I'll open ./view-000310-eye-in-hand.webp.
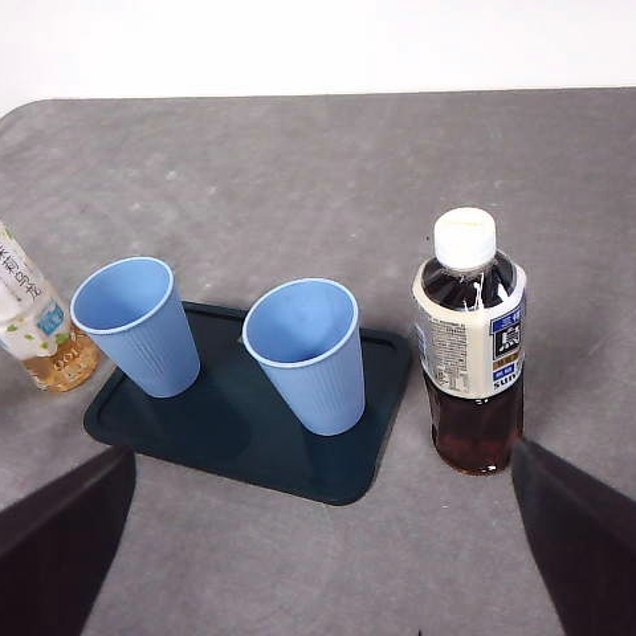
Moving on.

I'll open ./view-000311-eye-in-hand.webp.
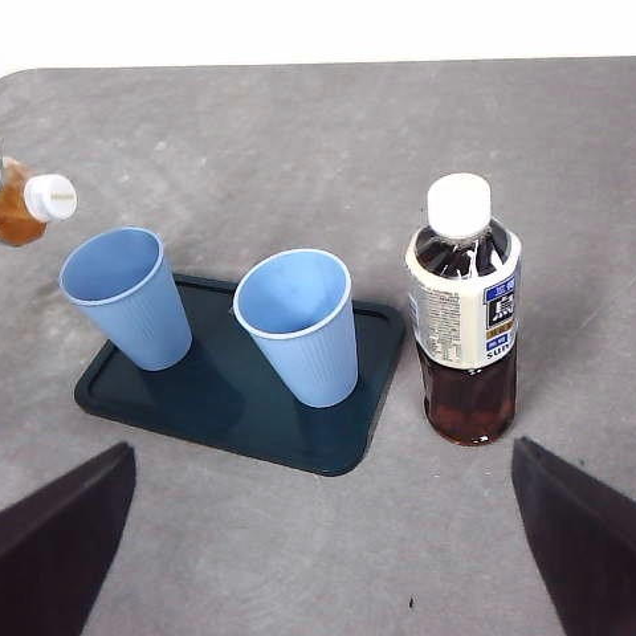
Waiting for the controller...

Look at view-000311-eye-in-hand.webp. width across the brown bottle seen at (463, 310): 58 mm
